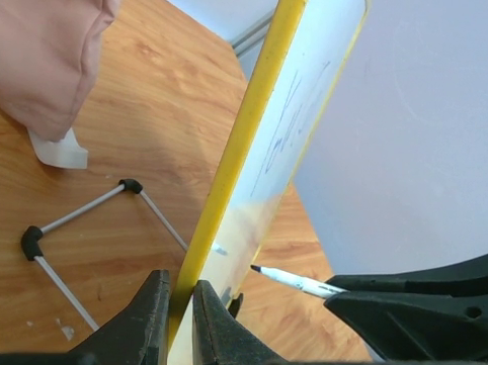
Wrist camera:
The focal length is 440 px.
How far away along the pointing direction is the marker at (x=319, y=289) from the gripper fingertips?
About 2.8 in.
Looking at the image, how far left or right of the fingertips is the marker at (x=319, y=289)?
3.4 in right.
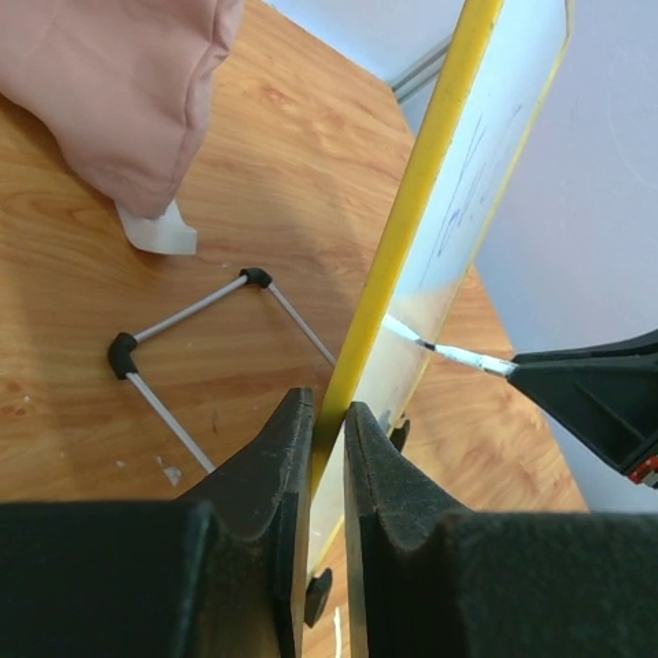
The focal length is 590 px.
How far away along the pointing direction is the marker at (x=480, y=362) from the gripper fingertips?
About 5.3 in.
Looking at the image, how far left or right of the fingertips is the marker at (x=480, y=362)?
3.4 in right.
